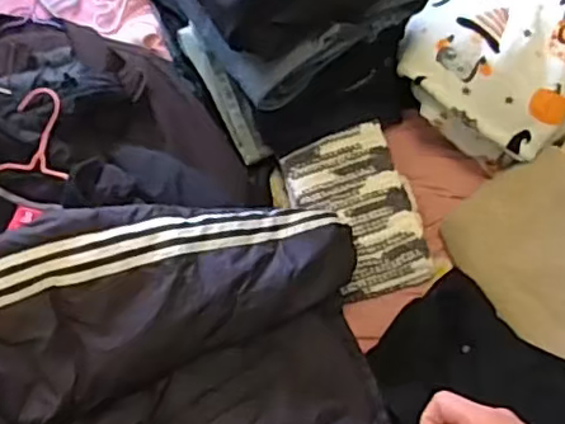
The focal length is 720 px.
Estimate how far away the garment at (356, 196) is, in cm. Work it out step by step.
Edge pixels: (318, 140), (391, 292)
Real size ~ 25.5 cm
Size in the image = sqrt((391 - 318)**2 + (292 - 140)**2) = 169 px
Distance = focal length * real size / size in the image = 720 * 25.5 / 169 = 108.6 cm
